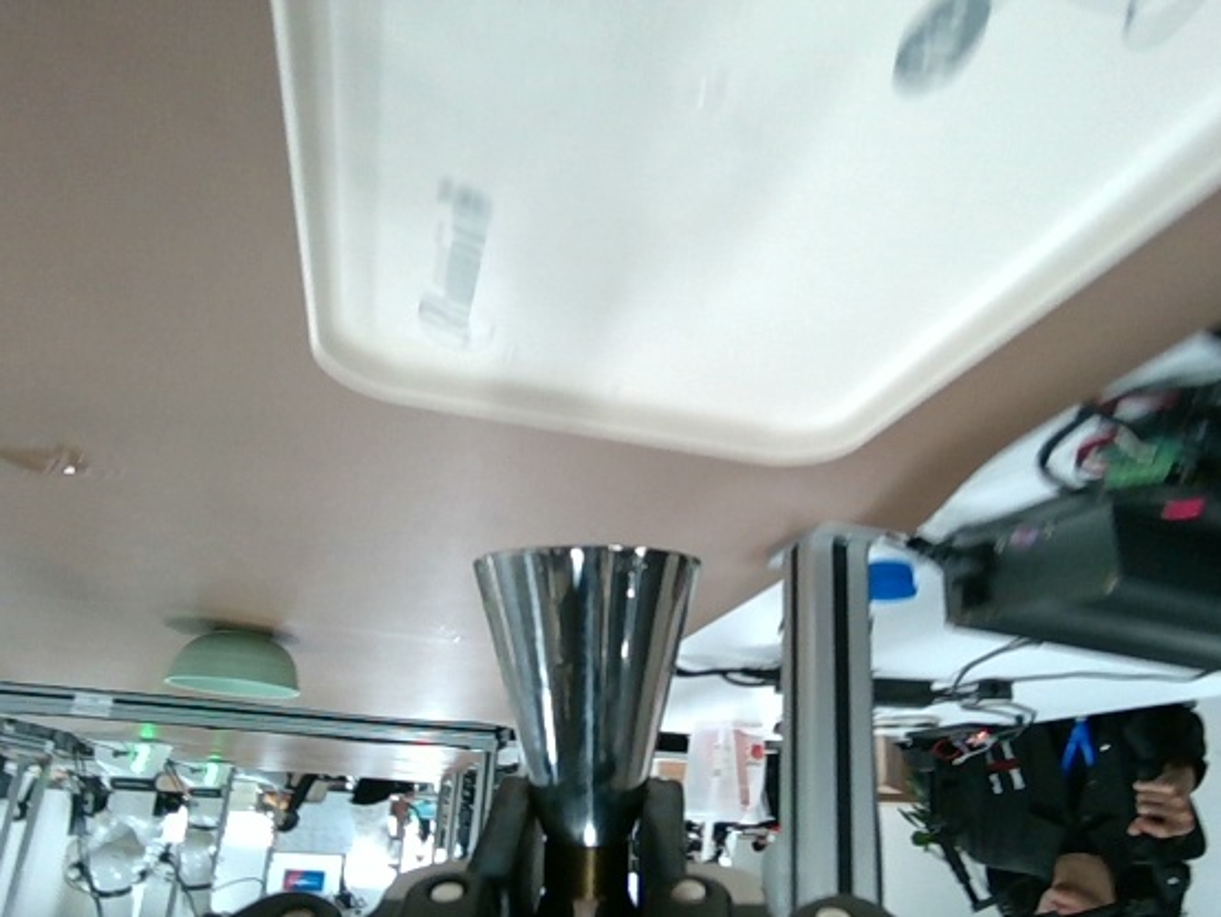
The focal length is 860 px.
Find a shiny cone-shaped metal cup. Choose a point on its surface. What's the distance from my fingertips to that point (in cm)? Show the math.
Where the fingertips would meet: at (588, 861), depth ~ 16.4 cm
Shiny cone-shaped metal cup: at (582, 618), depth ~ 13.6 cm
Forward = object depth - fingertip depth = 13.6 - 16.4 = -2.8 cm
Right of the fingertips ~ 0.1 cm
Down from the fingertips ~ -5.0 cm
Straight-line distance = sqrt(forward**2 + right**2 + down**2) = sqrt((-2.8)**2 + 0.1**2 + (-5.0)**2) = 5.7 cm
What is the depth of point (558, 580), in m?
0.14
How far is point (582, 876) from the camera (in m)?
0.14
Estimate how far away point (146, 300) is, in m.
0.31
